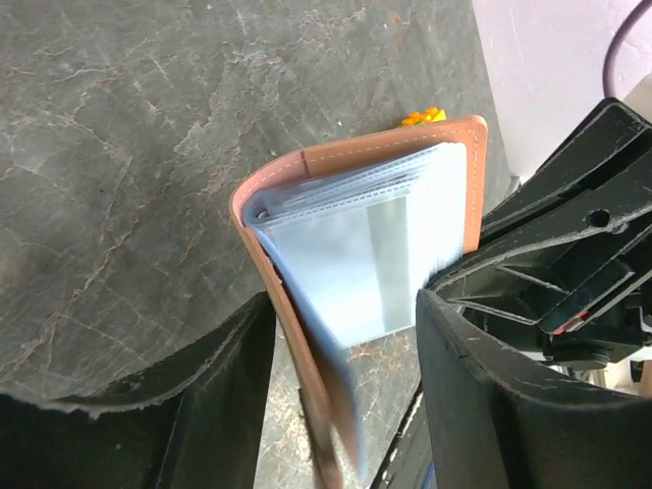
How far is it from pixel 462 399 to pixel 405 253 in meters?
0.077

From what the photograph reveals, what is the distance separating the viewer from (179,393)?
71 millimetres

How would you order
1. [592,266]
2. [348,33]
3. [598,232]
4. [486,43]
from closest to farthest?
[598,232], [592,266], [348,33], [486,43]

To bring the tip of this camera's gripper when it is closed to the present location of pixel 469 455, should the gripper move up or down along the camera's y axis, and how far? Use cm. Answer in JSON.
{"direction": "down", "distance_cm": 2.0}

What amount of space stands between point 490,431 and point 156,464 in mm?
49

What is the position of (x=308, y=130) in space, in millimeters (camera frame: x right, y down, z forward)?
(-10, -69, 268)

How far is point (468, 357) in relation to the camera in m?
0.087

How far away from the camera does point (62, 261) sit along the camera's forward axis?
15.6cm

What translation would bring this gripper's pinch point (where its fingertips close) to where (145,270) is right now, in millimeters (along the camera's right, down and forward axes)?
(-78, -9, 30)

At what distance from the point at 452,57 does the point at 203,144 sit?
0.378 meters

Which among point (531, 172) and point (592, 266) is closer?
point (592, 266)

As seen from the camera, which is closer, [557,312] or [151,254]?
[151,254]

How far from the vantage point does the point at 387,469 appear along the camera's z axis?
31.3 cm

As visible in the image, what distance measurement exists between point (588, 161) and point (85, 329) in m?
0.216

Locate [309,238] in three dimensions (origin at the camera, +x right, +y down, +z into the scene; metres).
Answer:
(-0.005, -0.002, 0.136)

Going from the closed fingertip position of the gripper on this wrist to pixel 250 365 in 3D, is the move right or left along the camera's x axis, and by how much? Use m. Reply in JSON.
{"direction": "left", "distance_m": 0.025}

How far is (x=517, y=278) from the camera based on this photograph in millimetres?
202

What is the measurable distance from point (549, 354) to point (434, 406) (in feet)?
1.168

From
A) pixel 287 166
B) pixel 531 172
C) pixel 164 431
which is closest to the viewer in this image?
pixel 164 431

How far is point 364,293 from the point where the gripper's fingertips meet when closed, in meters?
0.017

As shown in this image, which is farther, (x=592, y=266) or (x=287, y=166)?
(x=592, y=266)

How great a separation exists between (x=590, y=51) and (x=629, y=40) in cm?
4.3

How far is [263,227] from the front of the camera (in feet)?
0.421

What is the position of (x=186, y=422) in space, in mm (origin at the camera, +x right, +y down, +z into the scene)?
(-22, 28, 71)

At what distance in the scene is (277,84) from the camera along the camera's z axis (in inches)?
9.78

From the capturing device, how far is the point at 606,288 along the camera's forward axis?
0.196 metres

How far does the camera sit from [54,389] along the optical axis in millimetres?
151
